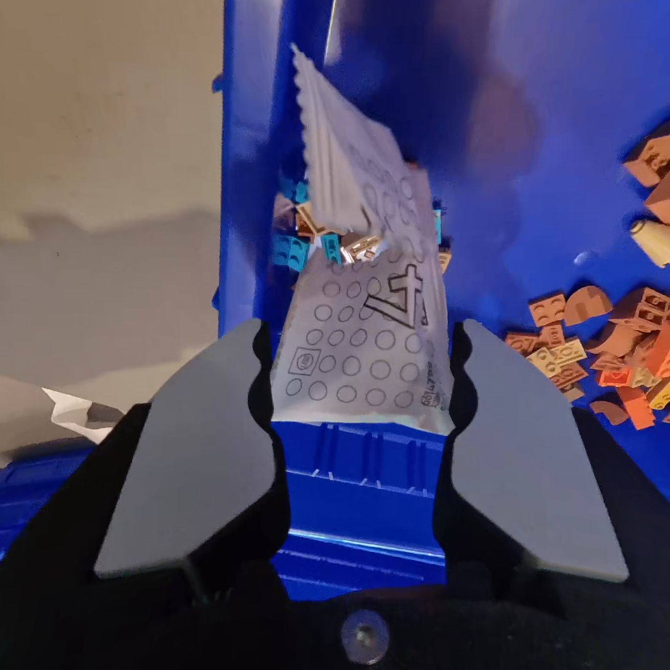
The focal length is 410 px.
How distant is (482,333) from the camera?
0.114 m

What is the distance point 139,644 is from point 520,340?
0.674 ft

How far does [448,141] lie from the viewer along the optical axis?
0.156m

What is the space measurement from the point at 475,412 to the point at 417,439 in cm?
13.0

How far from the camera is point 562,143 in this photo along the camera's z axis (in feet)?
0.494

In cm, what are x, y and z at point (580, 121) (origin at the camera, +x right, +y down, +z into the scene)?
(8.9, -7.6, 14.5)

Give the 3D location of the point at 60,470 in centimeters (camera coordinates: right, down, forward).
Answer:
(-29.6, 15.1, 46.7)

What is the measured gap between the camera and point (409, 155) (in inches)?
6.36

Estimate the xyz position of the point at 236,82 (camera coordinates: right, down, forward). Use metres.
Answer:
(-0.024, -0.062, 0.108)

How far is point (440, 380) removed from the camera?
0.123 metres

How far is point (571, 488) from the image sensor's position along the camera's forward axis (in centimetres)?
6.9

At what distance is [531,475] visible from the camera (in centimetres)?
7.1

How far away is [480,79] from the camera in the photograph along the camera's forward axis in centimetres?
14.2

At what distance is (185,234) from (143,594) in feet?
0.559

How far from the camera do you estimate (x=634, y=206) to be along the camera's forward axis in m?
0.162
